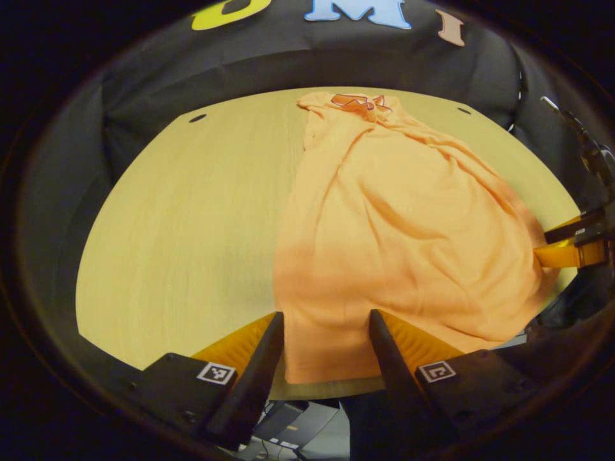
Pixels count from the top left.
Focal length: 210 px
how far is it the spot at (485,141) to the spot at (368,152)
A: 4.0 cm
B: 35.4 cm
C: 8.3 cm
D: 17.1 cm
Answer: B: 35.4 cm
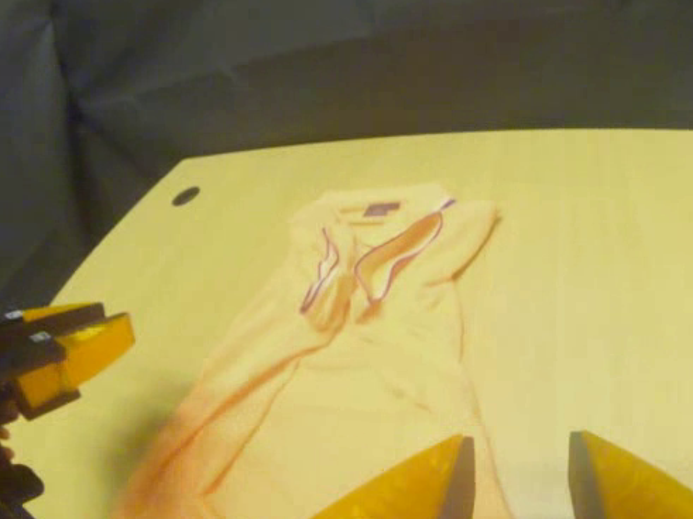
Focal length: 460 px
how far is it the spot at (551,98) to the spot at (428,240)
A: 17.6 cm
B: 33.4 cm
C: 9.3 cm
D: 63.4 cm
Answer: B: 33.4 cm
